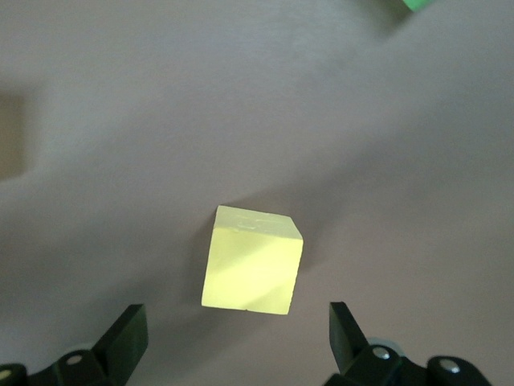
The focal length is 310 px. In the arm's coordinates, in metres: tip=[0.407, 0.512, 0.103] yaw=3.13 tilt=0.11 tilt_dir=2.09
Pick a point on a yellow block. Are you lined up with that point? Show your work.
Yellow block: pixel (255, 245)
Going straight down, the gripper lands at: (238, 271)
Gap right in the image ~ 0.013 m
Gap up in the image ~ 0.018 m
Image right, in the arm's axes = (cos(yaw), sin(yaw)) = (cos(3.13), sin(3.13)) = (-1.000, 0.012)
Image up, in the arm's axes = (-sin(yaw), cos(yaw)) = (-0.012, -1.000)
Move = gap right * image right + gap up * image up = 0.013 * (-1.000, 0.012) + 0.018 * (-0.012, -1.000) = (-0.013, -0.018) m
Goal = tip + move = (0.407, 0.512) + (-0.013, -0.018) = (0.394, 0.494) m
Length of the move = sqrt((-0.013)**2 + (-0.018)**2) = 0.022 m
Lined up (within 0.02 m)? 0.022 >= 0.02, so no
